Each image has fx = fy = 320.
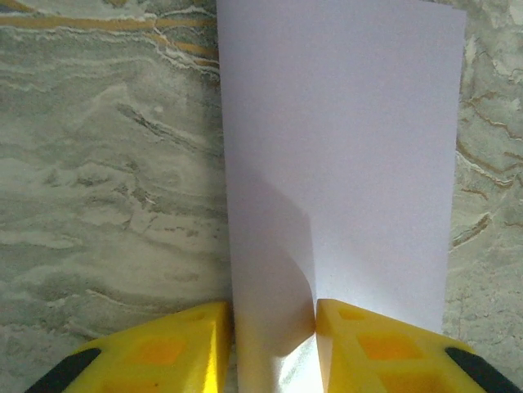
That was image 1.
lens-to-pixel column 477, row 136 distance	5.0 inches
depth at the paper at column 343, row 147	4.0 inches
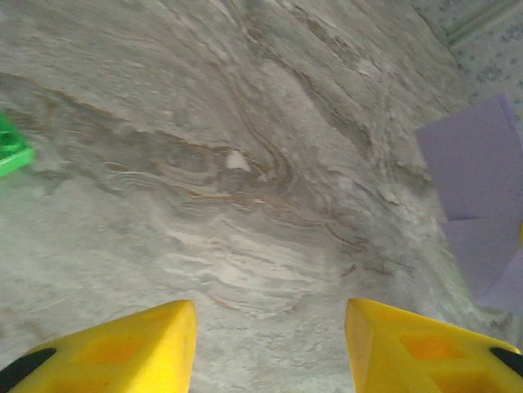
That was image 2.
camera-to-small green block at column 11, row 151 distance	6.4 inches
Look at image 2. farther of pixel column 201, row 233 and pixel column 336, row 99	pixel column 336, row 99
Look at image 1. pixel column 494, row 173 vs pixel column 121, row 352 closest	pixel column 121, row 352
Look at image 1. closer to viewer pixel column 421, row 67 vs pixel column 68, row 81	pixel column 68, row 81
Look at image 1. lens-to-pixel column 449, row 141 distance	4.8 inches
